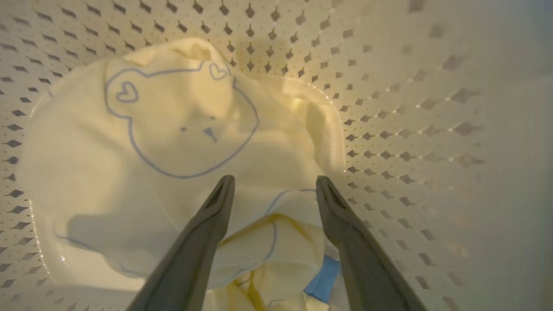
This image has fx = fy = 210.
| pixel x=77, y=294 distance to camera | 16 cm |
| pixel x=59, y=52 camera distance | 13 cm |
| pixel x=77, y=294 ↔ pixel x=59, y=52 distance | 18 cm |
